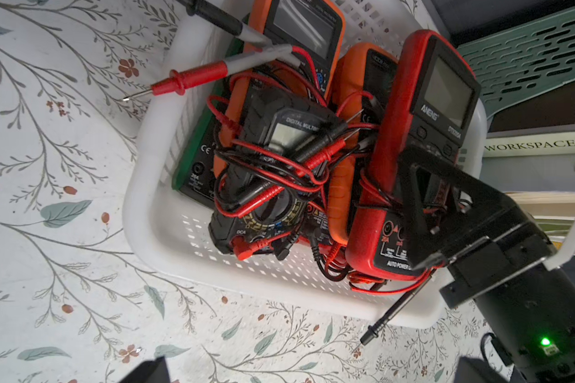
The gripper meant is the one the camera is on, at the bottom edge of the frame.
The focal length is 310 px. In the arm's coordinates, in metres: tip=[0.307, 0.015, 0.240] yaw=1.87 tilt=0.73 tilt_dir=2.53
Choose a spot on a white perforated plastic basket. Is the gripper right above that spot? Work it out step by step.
White perforated plastic basket: at (173, 242)
Going straight down, the gripper lands at: (198, 278)
Gap right in the picture ≈ -0.011 m
Gap up in the picture ≈ 0.021 m
Picture right, in the arm's axes = (cos(yaw), sin(yaw)) = (cos(1.87), sin(1.87)) = (-0.295, 0.956)
Picture up, in the arm's axes = (-sin(yaw), cos(yaw)) = (-0.956, -0.295)
Move = gap right * picture right + gap up * picture up = -0.011 * (-0.295, 0.956) + 0.021 * (-0.956, -0.295) = (-0.017, -0.017) m
Goal = tip + move = (0.307, 0.015) + (-0.017, -0.017) = (0.290, -0.002) m
Length of the move = sqrt((-0.017)^2 + (-0.017)^2) = 0.024 m
Lined up (within 0.02 m)? 0.024 >= 0.02, so no
